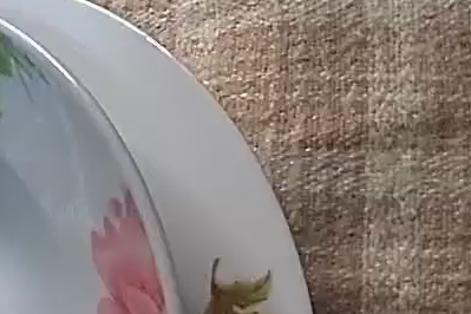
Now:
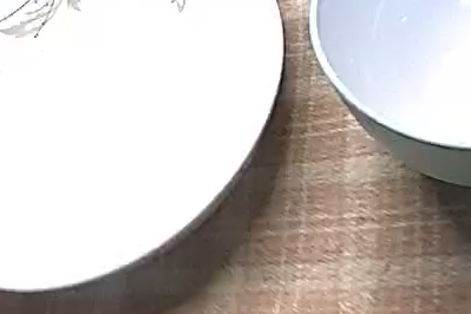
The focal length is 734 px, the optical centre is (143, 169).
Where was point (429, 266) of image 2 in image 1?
out of view
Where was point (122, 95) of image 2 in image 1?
out of view
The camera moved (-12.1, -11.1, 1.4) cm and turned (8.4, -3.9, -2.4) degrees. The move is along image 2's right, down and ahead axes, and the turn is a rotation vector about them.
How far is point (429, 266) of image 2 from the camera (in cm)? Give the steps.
Match in image 1: out of view, so can't triangulate
Depth by eye ≈ 22.9 cm
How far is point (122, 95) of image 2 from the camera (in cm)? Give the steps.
Match in image 1: out of view, so can't triangulate
Depth by eye ≈ 32.1 cm
